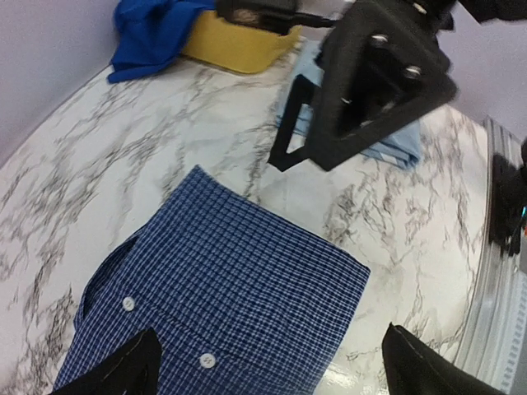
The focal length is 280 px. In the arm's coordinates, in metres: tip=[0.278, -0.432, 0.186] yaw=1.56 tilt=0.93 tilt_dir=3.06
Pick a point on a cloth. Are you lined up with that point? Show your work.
Cloth: at (248, 299)
Spot straight below the gripper: (257, 343)
Gap right in the picture ≈ -0.008 m
Gap up in the picture ≈ 0.039 m
Picture right, in the arm's axes = (cos(yaw), sin(yaw)) = (cos(1.56), sin(1.56)) = (0.011, 1.000)
Picture up, in the arm's axes = (-sin(yaw), cos(yaw)) = (-1.000, 0.011)
Move = gap right * picture right + gap up * picture up = -0.008 * (0.011, 1.000) + 0.039 * (-1.000, 0.011) = (-0.039, -0.008) m
Goal = tip + move = (0.278, -0.432) + (-0.039, -0.008) = (0.239, -0.440) m
Length of the move = sqrt((-0.039)^2 + (-0.008)^2) = 0.040 m
Lined up (within 0.02 m)? 0.040 >= 0.02, so no
